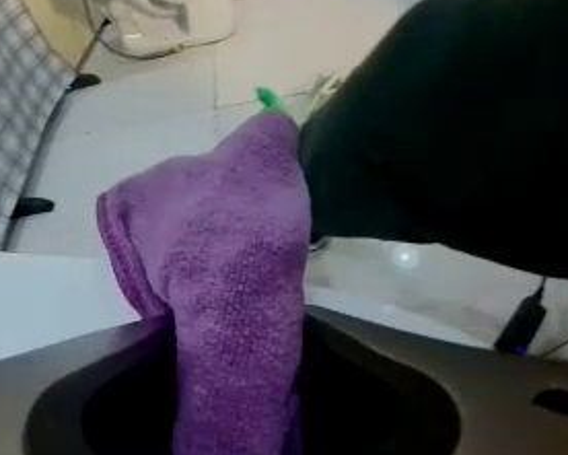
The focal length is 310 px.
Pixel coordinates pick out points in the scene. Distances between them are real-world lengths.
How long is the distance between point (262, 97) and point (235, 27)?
0.77m

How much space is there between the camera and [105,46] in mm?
1050

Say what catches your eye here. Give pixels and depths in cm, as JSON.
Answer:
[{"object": "cloth", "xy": [227, 309], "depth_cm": 8.0}]

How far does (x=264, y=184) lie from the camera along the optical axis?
93mm

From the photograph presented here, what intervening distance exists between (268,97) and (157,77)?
0.64m

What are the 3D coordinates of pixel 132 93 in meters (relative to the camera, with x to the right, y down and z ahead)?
(-0.515, -0.448, 0.904)

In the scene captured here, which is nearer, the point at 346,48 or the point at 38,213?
the point at 38,213

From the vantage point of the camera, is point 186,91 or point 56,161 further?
point 186,91

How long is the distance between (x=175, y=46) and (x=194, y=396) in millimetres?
1246

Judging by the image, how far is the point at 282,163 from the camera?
97mm

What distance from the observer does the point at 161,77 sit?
3.095 ft

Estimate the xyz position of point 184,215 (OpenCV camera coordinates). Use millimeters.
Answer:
(-29, -3, 89)

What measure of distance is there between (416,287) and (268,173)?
0.63 meters

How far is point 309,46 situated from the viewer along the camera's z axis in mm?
999

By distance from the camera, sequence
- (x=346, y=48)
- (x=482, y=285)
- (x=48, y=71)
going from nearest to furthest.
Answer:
1. (x=482, y=285)
2. (x=48, y=71)
3. (x=346, y=48)

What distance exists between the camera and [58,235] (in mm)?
662

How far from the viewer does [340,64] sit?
0.94m

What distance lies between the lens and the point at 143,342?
73 millimetres
